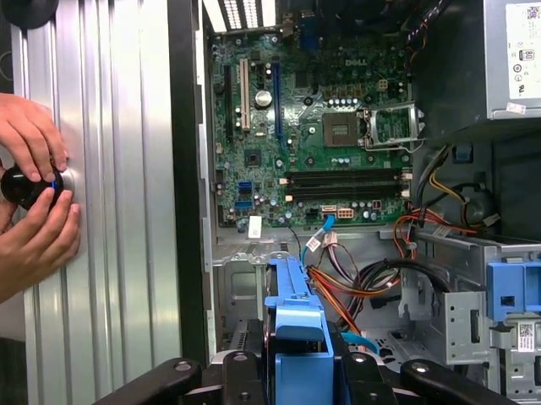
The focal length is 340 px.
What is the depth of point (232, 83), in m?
0.415
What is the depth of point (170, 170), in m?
0.441
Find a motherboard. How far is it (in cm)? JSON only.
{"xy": [313, 111], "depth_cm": 41.6}
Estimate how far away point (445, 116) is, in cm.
34.2
